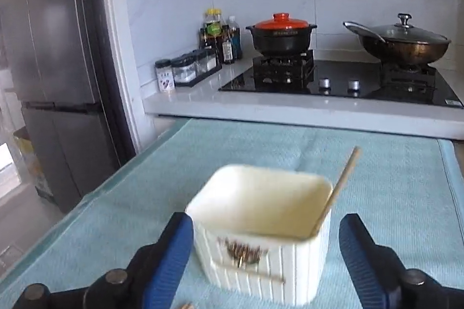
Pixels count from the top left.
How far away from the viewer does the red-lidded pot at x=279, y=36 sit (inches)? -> 37.6
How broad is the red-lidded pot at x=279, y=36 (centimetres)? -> 20.4
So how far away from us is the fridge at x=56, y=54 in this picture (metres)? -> 0.950
